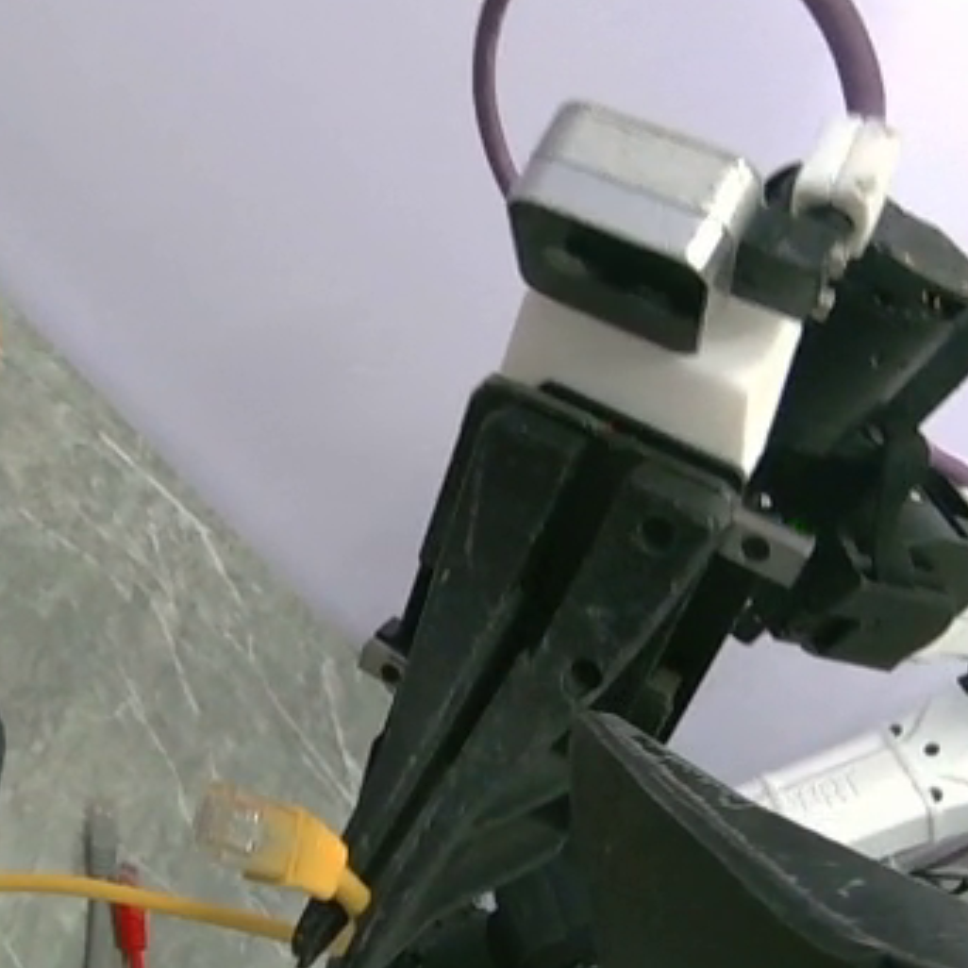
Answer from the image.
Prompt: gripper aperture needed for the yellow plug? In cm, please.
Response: 1.3 cm

